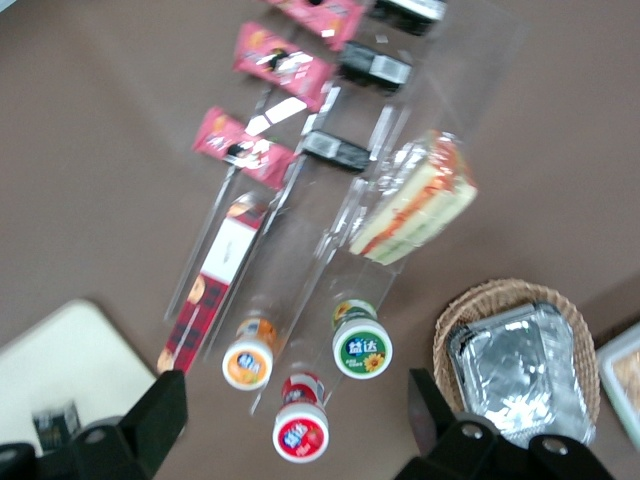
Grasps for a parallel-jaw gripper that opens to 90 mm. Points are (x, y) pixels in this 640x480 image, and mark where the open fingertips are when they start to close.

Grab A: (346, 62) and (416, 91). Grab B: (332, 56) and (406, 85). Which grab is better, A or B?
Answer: B

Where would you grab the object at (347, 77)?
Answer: [[361, 94], [378, 47]]

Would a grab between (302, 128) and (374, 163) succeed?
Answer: No

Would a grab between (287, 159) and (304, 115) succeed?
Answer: No

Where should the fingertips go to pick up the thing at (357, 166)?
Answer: [[326, 175], [343, 130]]

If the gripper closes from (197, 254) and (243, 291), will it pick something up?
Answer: Yes

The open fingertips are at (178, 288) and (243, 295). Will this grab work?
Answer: No

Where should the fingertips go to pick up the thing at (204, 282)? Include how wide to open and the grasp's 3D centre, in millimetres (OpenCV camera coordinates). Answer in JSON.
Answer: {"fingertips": [[187, 286], [243, 279]], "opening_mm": 72, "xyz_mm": [-140, 55, 496]}

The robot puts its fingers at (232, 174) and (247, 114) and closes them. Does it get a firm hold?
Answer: Yes

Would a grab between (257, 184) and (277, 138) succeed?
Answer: Yes

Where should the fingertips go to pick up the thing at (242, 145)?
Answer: [[240, 176], [263, 129]]

